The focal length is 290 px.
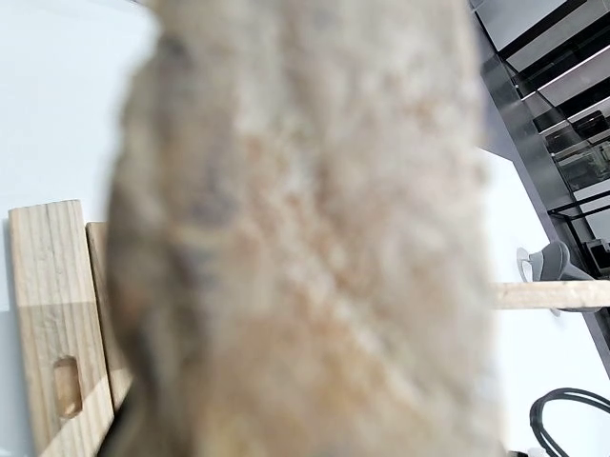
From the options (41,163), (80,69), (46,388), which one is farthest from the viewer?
(80,69)

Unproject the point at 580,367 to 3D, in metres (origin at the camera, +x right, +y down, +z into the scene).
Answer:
(0.565, 0.268, 0.583)

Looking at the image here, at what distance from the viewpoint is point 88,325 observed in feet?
0.54

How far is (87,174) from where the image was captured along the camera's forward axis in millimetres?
212

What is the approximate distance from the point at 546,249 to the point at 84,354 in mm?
777

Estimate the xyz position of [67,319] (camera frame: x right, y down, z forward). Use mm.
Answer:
(-131, 47, 160)

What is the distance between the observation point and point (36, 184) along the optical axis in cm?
19.2

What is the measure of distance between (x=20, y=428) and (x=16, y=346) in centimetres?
4.3

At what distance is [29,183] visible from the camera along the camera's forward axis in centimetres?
19.0

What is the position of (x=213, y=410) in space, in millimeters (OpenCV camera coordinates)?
(-26, 51, 84)

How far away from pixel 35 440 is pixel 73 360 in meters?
0.04

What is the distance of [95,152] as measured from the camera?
221 mm

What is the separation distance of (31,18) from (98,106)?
0.09 meters

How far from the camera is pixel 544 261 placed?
1.968ft

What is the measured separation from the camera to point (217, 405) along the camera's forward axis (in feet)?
0.28

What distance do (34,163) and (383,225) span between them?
0.771 ft

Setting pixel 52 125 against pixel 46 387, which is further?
pixel 52 125

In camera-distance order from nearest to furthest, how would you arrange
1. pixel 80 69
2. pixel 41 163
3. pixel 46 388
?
pixel 46 388 → pixel 41 163 → pixel 80 69

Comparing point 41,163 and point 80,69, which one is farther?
point 80,69

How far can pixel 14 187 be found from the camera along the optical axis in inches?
7.28

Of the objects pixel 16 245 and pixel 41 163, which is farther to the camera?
pixel 41 163

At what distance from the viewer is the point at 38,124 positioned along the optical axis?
0.673 feet

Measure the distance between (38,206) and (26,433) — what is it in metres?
0.13
